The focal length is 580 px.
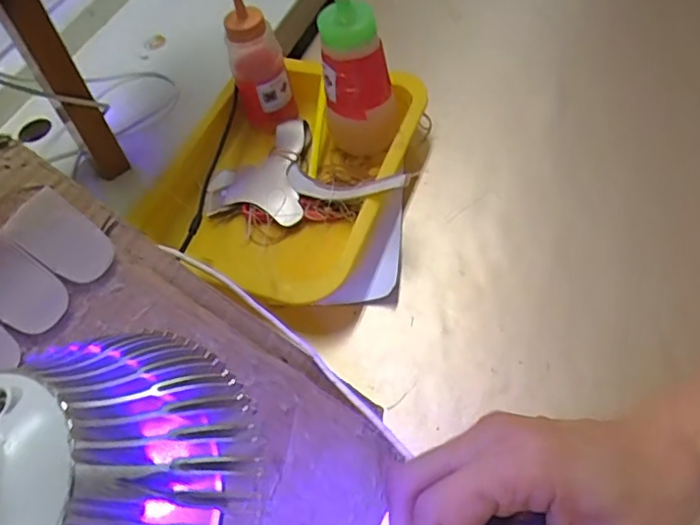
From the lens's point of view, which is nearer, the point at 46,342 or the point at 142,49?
the point at 46,342

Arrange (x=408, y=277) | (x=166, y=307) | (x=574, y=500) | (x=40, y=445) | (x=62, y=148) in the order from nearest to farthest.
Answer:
(x=40, y=445) → (x=574, y=500) → (x=166, y=307) → (x=408, y=277) → (x=62, y=148)

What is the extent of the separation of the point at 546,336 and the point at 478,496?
9.29 inches

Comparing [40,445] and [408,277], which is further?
[408,277]

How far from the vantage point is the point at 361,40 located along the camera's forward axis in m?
0.448

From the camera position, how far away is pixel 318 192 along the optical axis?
493 millimetres

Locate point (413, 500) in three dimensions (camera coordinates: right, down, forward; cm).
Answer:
(2.3, 8.5, 20.6)

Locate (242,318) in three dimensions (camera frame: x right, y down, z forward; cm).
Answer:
(-6.7, 3.5, 36.0)

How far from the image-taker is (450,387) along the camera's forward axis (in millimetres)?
401

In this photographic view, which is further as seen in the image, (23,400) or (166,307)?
(166,307)

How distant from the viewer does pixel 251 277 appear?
1.442 feet

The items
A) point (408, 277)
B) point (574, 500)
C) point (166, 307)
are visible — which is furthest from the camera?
point (408, 277)

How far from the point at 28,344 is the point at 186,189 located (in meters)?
0.238

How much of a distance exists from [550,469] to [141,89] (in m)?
0.546

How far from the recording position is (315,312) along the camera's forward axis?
0.443 m

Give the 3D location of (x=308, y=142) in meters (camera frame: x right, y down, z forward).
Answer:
(-0.038, -0.111, 0.537)

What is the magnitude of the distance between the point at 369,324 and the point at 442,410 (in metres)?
0.086

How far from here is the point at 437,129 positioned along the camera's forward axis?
21.50 inches

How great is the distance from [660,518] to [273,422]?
0.687 ft

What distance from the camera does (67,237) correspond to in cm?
30.3

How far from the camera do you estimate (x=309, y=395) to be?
14.09 inches

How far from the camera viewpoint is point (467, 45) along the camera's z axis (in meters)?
0.701

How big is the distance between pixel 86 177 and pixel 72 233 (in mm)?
257
